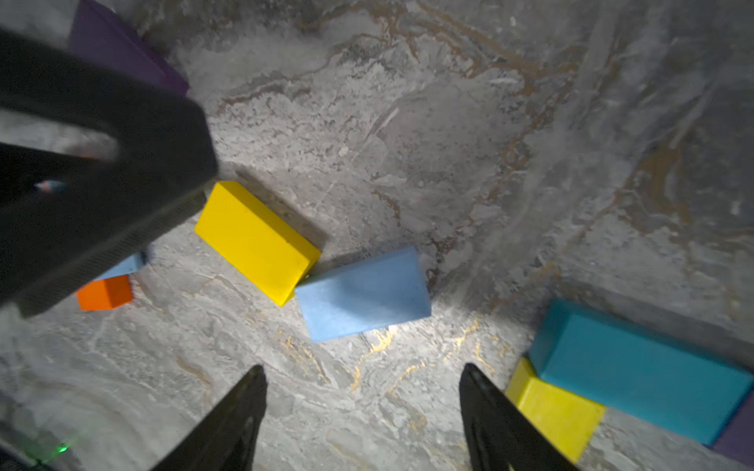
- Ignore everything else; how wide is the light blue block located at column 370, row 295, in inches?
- ~1.1 inches
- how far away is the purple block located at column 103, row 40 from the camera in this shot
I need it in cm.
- ~13.0 centimetres
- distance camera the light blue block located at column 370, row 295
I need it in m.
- ~0.117 metres
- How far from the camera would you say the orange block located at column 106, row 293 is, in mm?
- ~162 millimetres
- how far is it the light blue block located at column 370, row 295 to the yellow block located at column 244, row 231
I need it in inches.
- ~2.7 inches
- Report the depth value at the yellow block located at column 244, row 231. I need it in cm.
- ~12.9 centimetres
